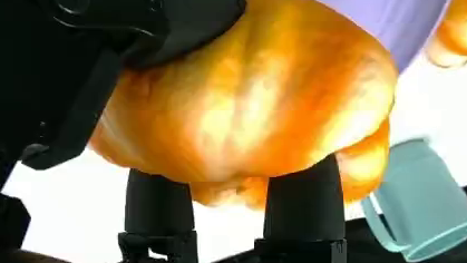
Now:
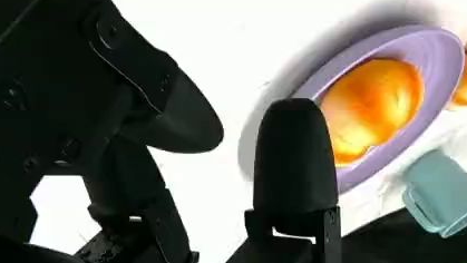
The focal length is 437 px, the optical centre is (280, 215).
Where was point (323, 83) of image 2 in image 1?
out of view
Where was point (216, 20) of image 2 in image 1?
out of view
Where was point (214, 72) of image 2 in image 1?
out of view
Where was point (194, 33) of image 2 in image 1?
out of view
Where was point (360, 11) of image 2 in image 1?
out of view
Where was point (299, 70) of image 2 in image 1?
out of view
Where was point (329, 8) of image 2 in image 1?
out of view
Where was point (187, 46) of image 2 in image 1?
out of view
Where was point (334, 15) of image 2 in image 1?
out of view
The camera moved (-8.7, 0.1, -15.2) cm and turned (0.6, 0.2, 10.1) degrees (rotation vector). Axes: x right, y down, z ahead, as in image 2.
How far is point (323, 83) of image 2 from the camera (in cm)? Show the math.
In image 1: out of view, so can't triangulate
Depth by eye ≈ 28.3 cm
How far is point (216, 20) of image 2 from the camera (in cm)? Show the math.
In image 1: out of view, so can't triangulate
Depth by eye ≈ 24.0 cm
